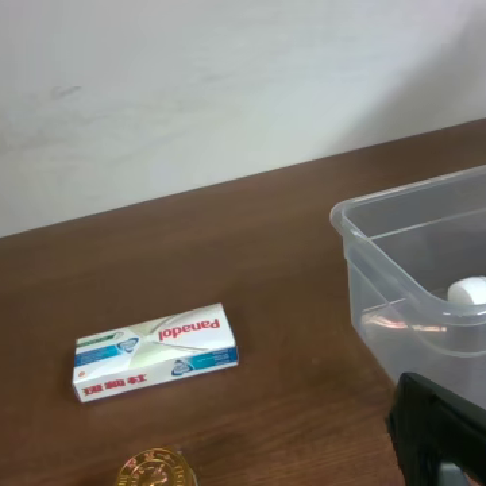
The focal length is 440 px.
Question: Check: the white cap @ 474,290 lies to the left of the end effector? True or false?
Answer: False.

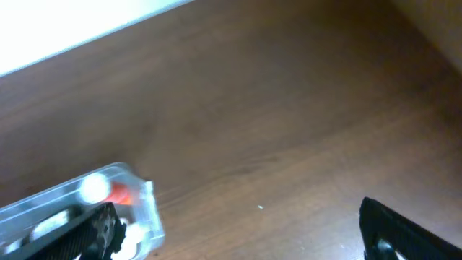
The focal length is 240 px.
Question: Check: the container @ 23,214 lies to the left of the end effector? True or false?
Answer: True.

